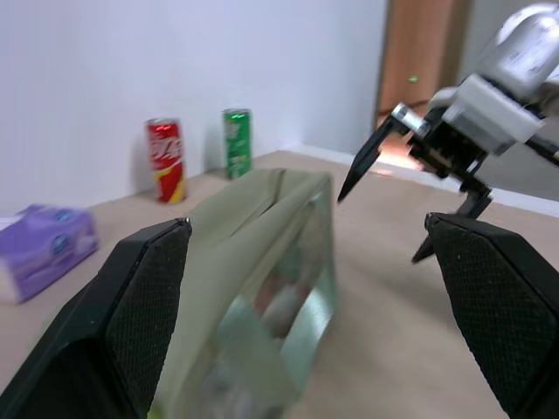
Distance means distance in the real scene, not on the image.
Please determine how far apart point 86,243 and point 263,244 are. Tell me briefly. Point 86,243 and point 263,244 are 13.0 in apart.
Please determine how far apart point 121,356 and point 89,243 are. Tell me briefly. Point 121,356 and point 89,243 are 17.4 in apart.
Please determine how far apart point 161,165 and point 498,293 are. Tell me briefly. Point 161,165 and point 498,293 are 22.4 in apart.
i need the depth for point 263,244
Tell me briefly. The camera sees point 263,244 at a depth of 8.4 in.
camera to point 161,165 distance pls
Tell me briefly. The range from the camera to point 161,165 is 22.7 in.
How far off is point 121,356 from whoever took this picture? Tell me briefly. The depth of point 121,356 is 2.4 in.
Guess how far point 86,243 is from the lens. Answer in a sentence. The distance between the camera and point 86,243 comes out to 17.3 in.
